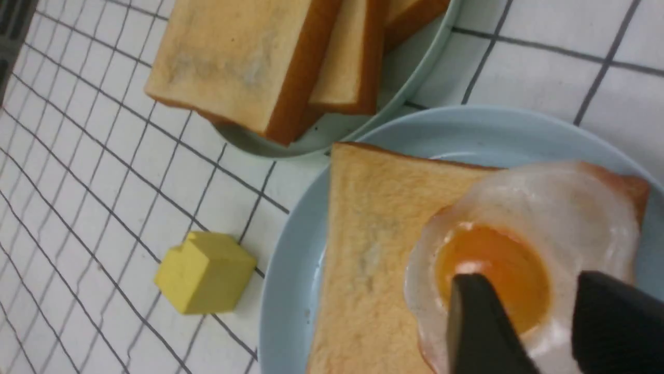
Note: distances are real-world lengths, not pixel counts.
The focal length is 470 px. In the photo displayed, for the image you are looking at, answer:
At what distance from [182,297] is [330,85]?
13.9 cm

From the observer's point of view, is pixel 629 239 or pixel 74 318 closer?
pixel 629 239

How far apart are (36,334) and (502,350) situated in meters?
0.468

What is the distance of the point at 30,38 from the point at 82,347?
1.354ft

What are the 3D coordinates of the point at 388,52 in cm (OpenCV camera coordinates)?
(2.3, -7.2, 23.9)

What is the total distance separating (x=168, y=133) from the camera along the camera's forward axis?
1.172 ft

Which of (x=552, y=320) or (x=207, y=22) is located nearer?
(x=552, y=320)

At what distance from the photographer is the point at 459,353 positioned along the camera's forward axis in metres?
0.078

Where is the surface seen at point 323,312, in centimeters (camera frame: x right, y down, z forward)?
(-0.8, 5.3, 21.3)

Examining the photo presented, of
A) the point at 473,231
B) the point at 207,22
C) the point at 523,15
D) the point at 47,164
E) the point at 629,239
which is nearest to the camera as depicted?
the point at 629,239

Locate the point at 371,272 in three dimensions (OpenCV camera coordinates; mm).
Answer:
(12, 33, 198)

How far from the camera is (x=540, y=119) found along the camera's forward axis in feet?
0.572

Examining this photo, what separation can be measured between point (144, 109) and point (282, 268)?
8.77 inches

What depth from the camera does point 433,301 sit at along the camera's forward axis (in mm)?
180

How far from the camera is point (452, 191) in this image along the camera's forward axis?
0.175 m

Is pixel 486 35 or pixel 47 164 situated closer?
pixel 486 35

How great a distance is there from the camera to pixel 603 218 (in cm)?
14.4

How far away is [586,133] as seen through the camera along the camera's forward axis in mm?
165

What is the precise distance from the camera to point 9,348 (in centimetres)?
45.0

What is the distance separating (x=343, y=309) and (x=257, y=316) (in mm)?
81

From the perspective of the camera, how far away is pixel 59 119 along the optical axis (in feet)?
1.579

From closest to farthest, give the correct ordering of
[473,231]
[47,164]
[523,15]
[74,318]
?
1. [473,231]
2. [523,15]
3. [74,318]
4. [47,164]

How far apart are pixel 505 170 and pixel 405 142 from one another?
6.0 cm
